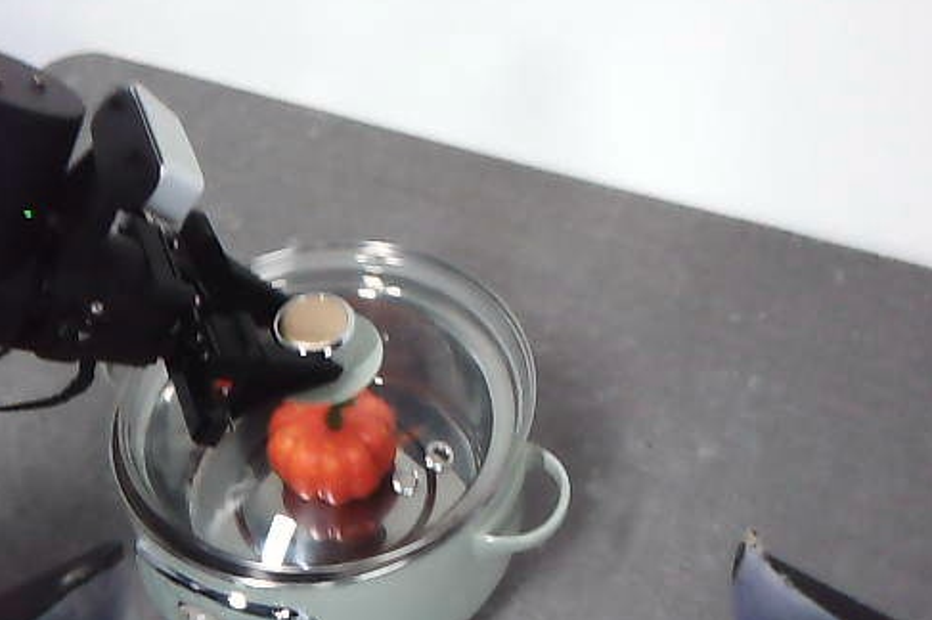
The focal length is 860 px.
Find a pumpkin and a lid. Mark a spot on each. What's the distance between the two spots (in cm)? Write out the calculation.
Pumpkin: at (332, 450), depth ≈ 51.9 cm
Lid: at (454, 377), depth ≈ 54.3 cm
Gap across the image ≈ 8.7 cm
Depth gap = 54.3 - 51.9 = 2.4 cm
Distance = √(gap across the image² + depth gap²) = √(8.7² + 2.4²) = 9.0 cm
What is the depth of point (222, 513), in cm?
57.5
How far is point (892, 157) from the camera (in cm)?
72.1
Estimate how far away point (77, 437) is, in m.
0.657
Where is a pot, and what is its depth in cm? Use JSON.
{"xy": [276, 582], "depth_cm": 42.9}
